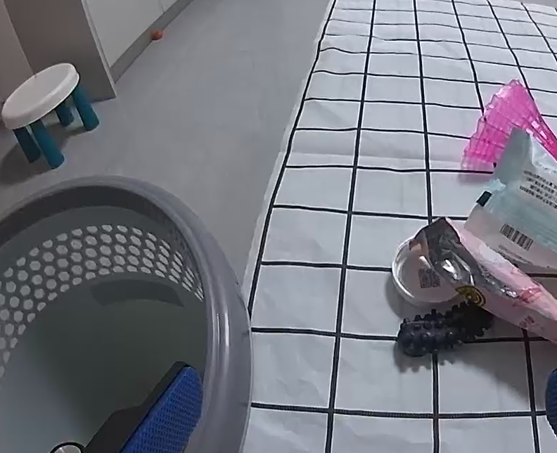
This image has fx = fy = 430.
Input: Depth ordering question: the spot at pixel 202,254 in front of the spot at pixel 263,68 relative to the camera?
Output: yes
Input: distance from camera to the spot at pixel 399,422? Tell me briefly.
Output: The spot at pixel 399,422 sits about 17.0 centimeters away.
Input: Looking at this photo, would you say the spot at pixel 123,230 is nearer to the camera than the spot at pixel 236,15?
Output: yes
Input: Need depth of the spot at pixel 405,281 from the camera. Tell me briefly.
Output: Approximately 20.8 centimeters.
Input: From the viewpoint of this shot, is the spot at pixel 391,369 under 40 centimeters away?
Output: yes
